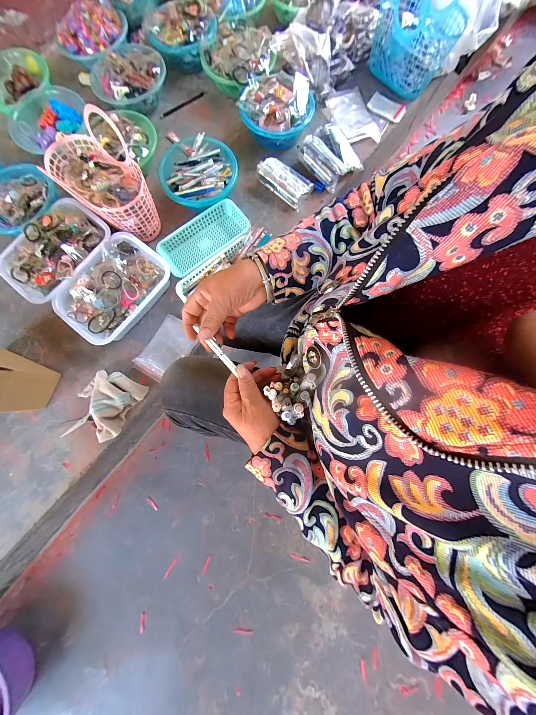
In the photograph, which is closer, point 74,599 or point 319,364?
point 319,364

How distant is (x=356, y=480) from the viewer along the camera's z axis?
0.196m

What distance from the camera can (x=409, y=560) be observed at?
6.44 inches

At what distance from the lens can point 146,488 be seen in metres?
0.781

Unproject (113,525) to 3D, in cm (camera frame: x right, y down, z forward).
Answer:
(-49.5, 53.6, 76.1)

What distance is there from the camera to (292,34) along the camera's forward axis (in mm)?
755

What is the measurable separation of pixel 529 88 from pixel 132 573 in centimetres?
117.1

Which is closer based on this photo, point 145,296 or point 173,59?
point 145,296

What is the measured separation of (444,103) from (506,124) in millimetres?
1501

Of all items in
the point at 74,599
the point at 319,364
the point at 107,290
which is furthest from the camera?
the point at 74,599

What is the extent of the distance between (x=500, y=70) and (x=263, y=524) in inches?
85.57

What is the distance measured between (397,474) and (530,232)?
16.1 cm

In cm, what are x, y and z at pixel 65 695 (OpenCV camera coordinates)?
(-57.9, 96.8, 68.2)

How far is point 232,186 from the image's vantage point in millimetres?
713

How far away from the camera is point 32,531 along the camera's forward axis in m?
0.615

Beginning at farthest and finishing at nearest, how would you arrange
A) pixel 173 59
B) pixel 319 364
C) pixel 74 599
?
pixel 173 59, pixel 74 599, pixel 319 364

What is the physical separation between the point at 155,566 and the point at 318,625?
515 mm

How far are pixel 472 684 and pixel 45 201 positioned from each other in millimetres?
1145

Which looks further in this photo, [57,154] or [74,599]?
[74,599]

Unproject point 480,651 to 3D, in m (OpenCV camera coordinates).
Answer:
(0.113, 0.156, 0.127)

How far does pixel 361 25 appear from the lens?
78.7 centimetres

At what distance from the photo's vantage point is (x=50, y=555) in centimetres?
75.2

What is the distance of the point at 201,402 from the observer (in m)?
0.396
